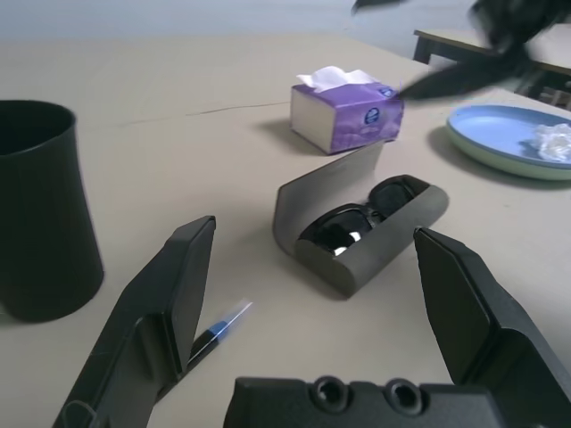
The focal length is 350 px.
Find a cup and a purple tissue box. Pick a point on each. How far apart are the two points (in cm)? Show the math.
Cup: pixel (50, 260), depth ≈ 20.3 cm
Purple tissue box: pixel (343, 118), depth ≈ 41.5 cm
Difference across the image ≈ 25.0 cm
Depth difference = 41.5 − 20.3 = 21.2 cm
Total distance = √(difference across the image² + depth difference²) = √(25.0² + 21.2²) = 32.8 cm
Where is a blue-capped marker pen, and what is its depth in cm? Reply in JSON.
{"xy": [202, 345], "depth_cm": 21.5}
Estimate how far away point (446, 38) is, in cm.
113.7
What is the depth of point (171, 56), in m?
0.79
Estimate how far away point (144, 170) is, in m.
0.39
